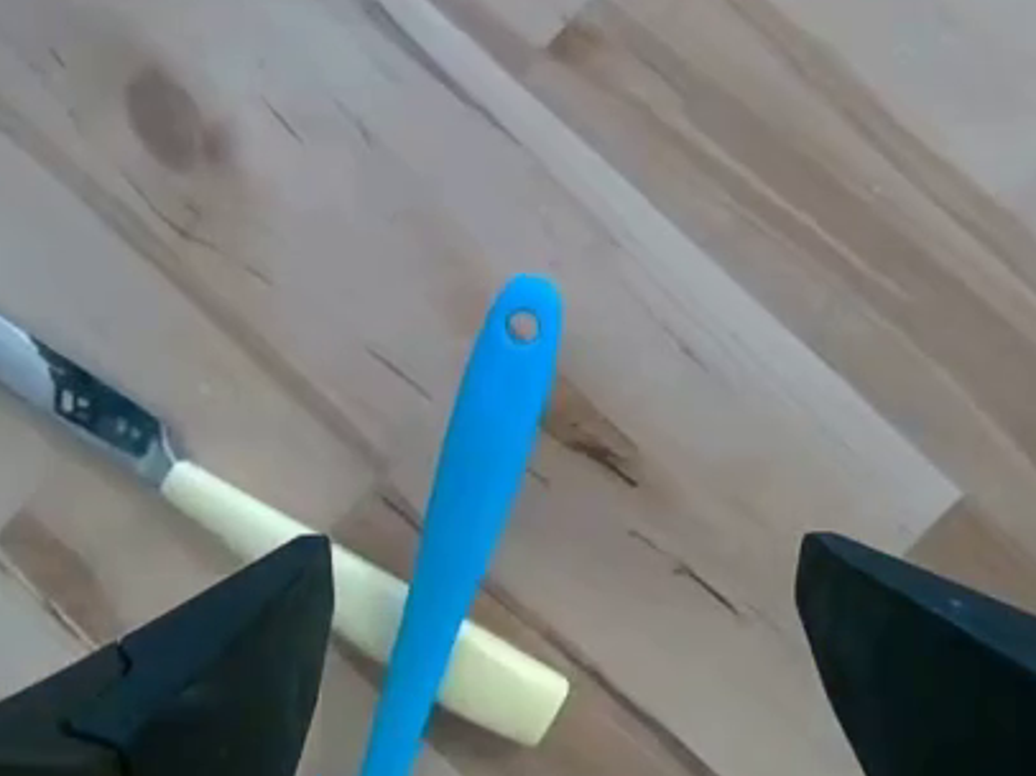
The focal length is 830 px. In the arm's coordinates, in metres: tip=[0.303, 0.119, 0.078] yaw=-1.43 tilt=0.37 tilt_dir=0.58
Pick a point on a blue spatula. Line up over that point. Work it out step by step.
Blue spatula: at (460, 511)
Going straight down, the gripper lands at: (604, 491)
Error right in the picture ≈ -0.029 m
Error up in the picture ≈ -0.002 m
Picture right, in the arm's axes = (cos(yaw), sin(yaw)) = (cos(-1.43), sin(-1.43)) = (0.140, -0.990)
Picture up, in the arm's axes = (-sin(yaw), cos(yaw)) = (0.990, 0.140)
Move = error right × picture right + error up × picture up = -0.029 × (0.140, -0.990) + (-0.002) × (0.990, 0.140) = (-0.006, 0.028) m
Goal = tip + move = (0.303, 0.119) + (-0.006, 0.028) = (0.297, 0.147) m
Distance to move = √((-0.006)² + 0.028²) = 0.029 m
Lined up to begin with (within 0.02 m)? 0.029 ≥ 0.02, so no
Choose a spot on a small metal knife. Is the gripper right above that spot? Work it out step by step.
Small metal knife: at (116, 422)
Going straight down, the gripper lands at: (604, 491)
Error right in the picture ≈ -0.122 m
Error up in the picture ≈ 0.015 m
Picture right, in the arm's axes = (cos(yaw), sin(yaw)) = (cos(-1.43), sin(-1.43)) = (0.140, -0.990)
Picture up, in the arm's axes = (-sin(yaw), cos(yaw)) = (0.990, 0.140)
Move = error right × picture right + error up × picture up = -0.122 × (0.140, -0.990) + 0.015 × (0.990, 0.140) = (-0.002, 0.123) m
Goal = tip + move = (0.303, 0.119) + (-0.002, 0.123) = (0.301, 0.242) m
Distance to move = √((-0.002)² + 0.123²) = 0.123 m
Lined up (within 0.02 m)? 0.123 ≥ 0.02, so no
